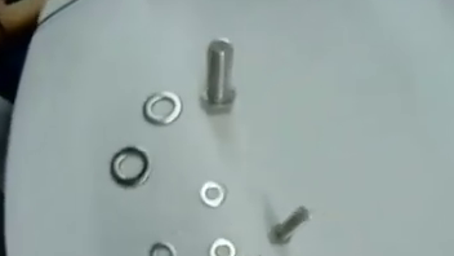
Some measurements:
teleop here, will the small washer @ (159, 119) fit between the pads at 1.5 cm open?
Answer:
no
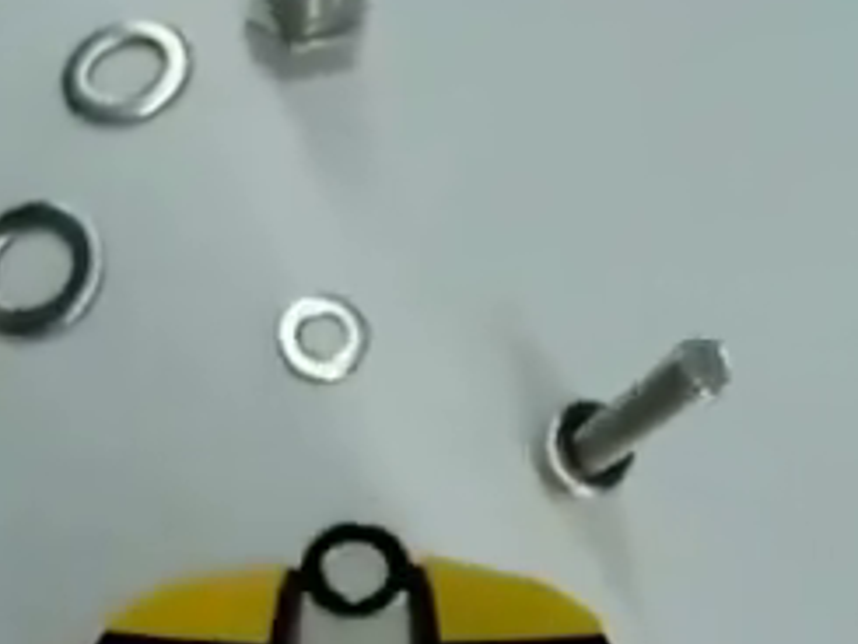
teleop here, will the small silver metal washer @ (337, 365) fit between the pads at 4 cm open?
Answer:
yes
